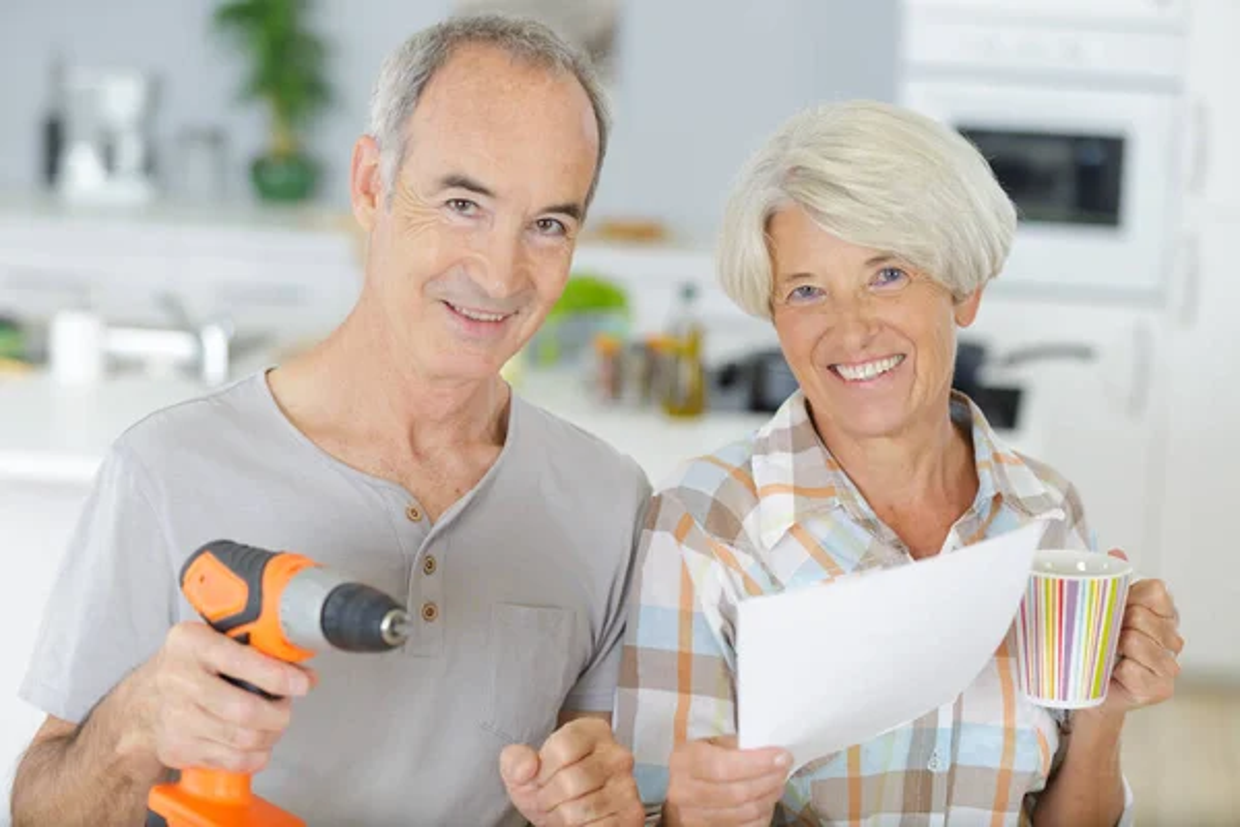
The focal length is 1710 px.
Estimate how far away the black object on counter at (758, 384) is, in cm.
336.3
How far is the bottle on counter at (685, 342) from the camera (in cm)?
330.1
